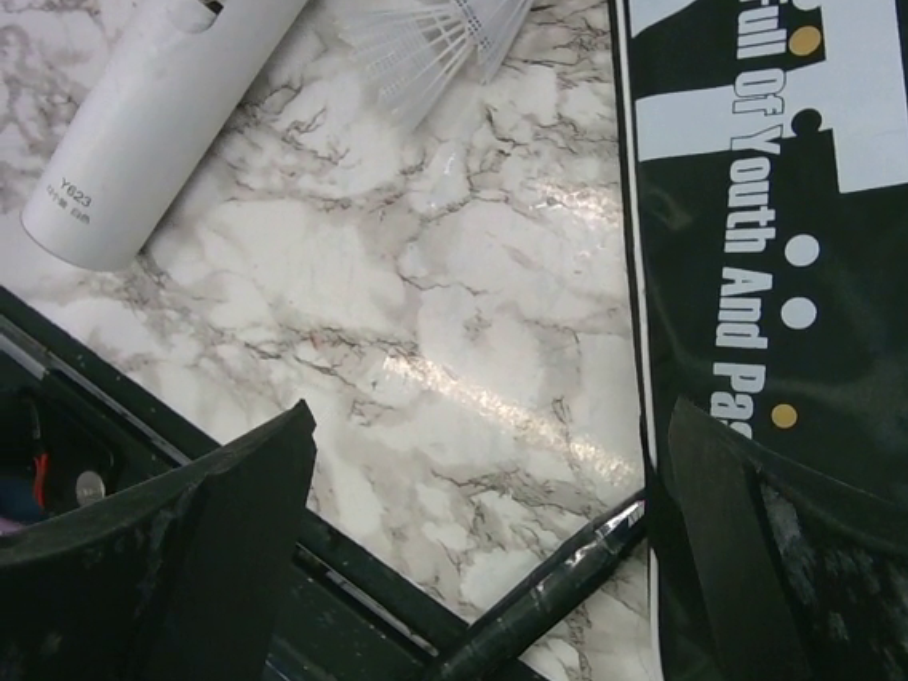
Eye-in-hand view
<question>Looking at this photo, which side of the shuttlecock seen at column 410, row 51 holds the long white tube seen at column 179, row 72, right or left?</question>
<answer>left</answer>
<question>Name the side of the long white tube where the shuttlecock is, right or left.</question>
<answer>right</answer>
<question>Would taping a card over the right half of the image leave the bag seen at column 822, row 101 mostly uncovered?</question>
<answer>no</answer>
